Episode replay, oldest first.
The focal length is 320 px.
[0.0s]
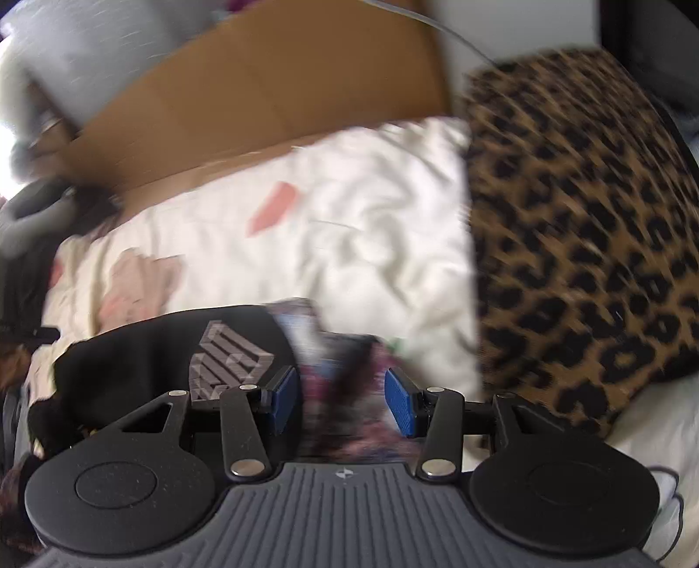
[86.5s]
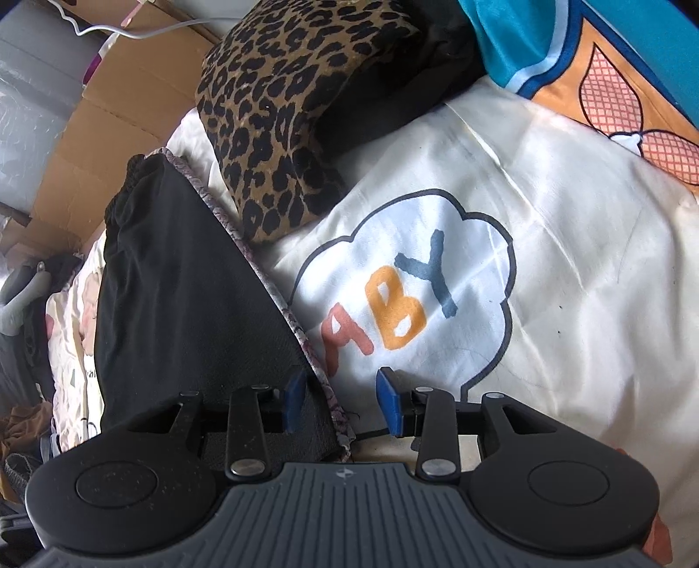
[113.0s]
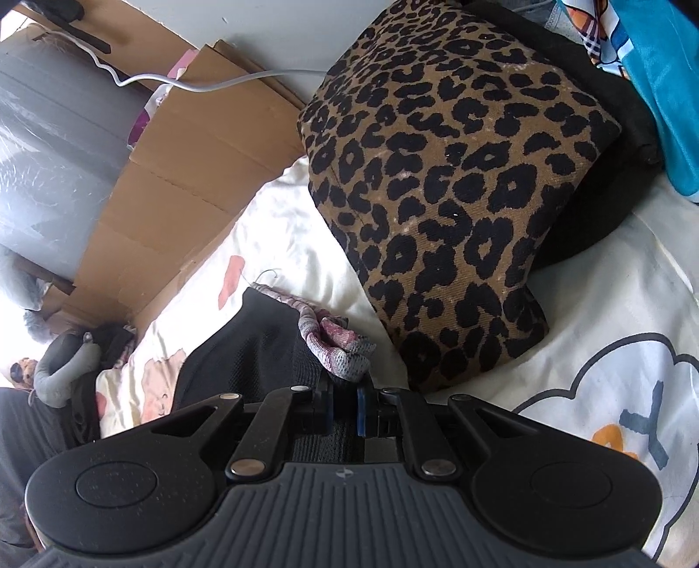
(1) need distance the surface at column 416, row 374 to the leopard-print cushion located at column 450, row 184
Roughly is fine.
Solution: 11 centimeters
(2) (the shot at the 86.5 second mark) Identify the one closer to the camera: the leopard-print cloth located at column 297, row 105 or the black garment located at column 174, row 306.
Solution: the leopard-print cloth
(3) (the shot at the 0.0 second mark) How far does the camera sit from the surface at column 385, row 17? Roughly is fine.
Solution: 25 centimeters
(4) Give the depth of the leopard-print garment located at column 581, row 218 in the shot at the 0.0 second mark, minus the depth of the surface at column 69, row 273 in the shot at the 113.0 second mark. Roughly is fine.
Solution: -49 centimeters
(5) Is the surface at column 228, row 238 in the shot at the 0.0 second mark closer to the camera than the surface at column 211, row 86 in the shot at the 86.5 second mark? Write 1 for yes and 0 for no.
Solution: 0
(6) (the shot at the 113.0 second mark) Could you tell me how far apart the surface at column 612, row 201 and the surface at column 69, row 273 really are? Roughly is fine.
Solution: 102 centimeters
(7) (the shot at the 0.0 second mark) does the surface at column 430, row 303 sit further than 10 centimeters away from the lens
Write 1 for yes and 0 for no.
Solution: 1
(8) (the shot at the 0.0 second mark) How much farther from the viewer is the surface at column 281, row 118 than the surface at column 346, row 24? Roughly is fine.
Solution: 15 centimeters
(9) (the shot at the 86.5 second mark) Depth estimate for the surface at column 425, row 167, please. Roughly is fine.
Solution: 18 centimeters
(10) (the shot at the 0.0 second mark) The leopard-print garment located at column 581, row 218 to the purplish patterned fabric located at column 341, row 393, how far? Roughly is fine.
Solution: 17 centimeters
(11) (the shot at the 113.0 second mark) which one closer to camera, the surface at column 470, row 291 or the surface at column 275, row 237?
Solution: the surface at column 470, row 291
